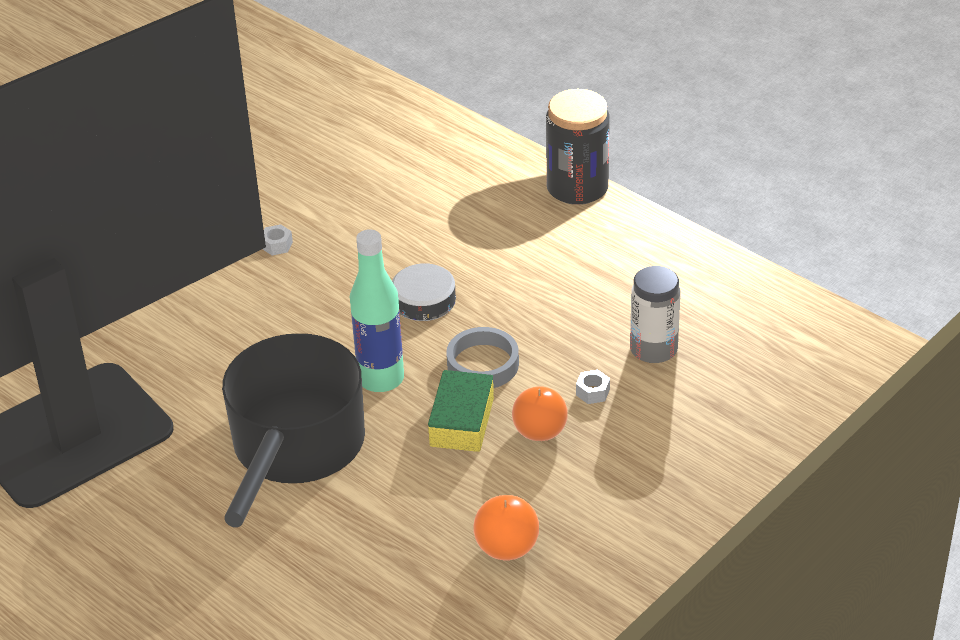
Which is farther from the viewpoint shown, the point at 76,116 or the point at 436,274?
the point at 436,274

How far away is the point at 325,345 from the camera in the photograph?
249.7cm

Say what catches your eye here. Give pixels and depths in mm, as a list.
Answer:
- pot (290, 399): 2542 mm
- jar (655, 314): 2513 mm

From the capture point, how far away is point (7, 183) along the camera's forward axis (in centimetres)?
223.6

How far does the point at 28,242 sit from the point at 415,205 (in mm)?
689

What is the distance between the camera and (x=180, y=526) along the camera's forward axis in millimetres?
2391

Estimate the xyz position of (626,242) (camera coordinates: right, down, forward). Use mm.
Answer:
(202, -107, 2760)

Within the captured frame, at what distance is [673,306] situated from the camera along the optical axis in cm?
251.5

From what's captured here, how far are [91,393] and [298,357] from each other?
0.854ft

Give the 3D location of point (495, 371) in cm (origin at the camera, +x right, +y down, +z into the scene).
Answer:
(2.0, 6.5, 254.0)

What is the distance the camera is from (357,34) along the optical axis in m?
4.237

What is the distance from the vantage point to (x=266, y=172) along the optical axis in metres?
2.903

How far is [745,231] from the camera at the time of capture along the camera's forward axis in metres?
3.711

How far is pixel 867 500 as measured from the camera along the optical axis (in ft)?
8.039

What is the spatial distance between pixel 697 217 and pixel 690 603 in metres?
1.669

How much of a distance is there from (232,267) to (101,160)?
0.466 metres

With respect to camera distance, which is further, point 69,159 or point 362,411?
point 362,411

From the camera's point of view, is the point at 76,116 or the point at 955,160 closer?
the point at 76,116
